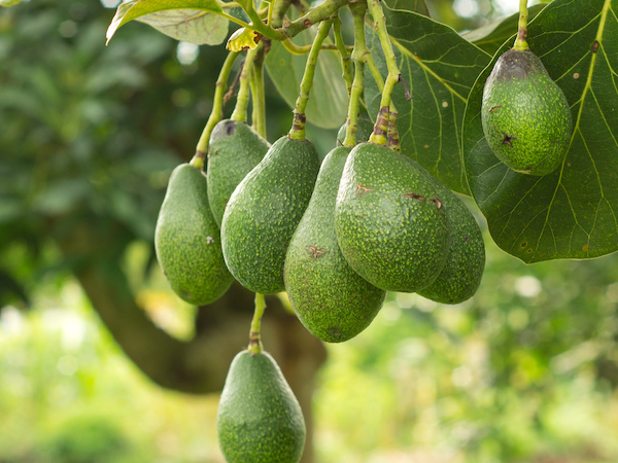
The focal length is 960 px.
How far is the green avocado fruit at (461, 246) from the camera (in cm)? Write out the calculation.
Edges: (457, 194), (435, 301)
Real size ≈ 7.4 cm
Apparent size = √((457 − 435)² + (301 − 194)²) = 109 px
Depth = focal length × real size ÷ apparent size = 960 × 7.4 ÷ 109 = 65.2 cm
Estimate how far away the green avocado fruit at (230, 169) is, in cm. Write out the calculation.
Edges: (264, 138), (215, 221)
Real size ≈ 7.1 cm
Apparent size = √((264 − 215)² + (221 − 138)²) = 96 px
Depth = focal length × real size ÷ apparent size = 960 × 7.1 ÷ 96 = 71.0 cm
